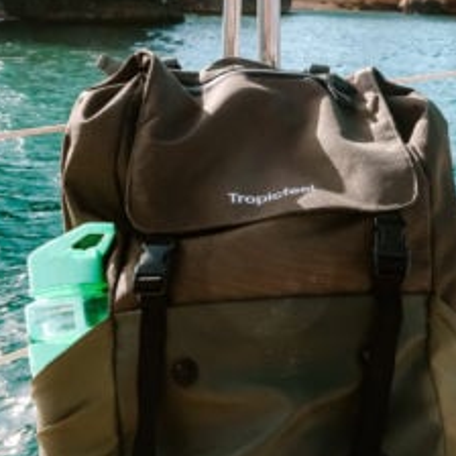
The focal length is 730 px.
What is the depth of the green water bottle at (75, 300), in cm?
56.1
